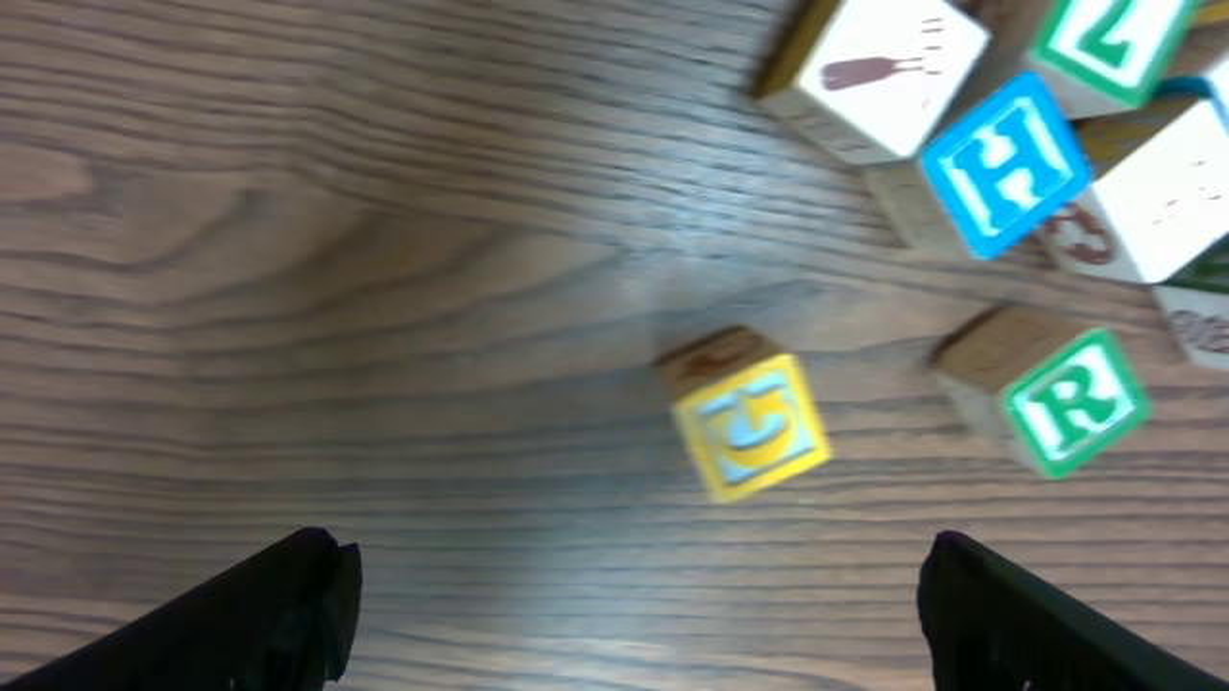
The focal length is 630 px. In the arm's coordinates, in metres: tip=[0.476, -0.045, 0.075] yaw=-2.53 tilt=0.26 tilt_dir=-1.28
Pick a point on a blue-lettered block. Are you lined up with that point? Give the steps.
Blue-lettered block: pixel (1001, 169)
Where the gripper would land: (589, 406)
Gap right in the picture ≈ 0.089 m
Gap up in the picture ≈ 0.063 m
Picture right, in the arm's axes = (cos(yaw), sin(yaw)) = (cos(-2.53), sin(-2.53)) = (-0.819, -0.574)
Picture up, in the arm's axes = (-sin(yaw), cos(yaw)) = (0.574, -0.819)
Move = gap right × picture right + gap up × picture up = 0.089 × (-0.819, -0.574) + 0.063 × (0.574, -0.819) = (-0.037, -0.103) m
Target = tip + move = (0.476, -0.045) + (-0.037, -0.103) = (0.439, -0.148) m
Length of the move = √((-0.037)² + (-0.103)²) = 0.109 m
Lined up (within 0.02 m)? 0.109 ≥ 0.02, so no
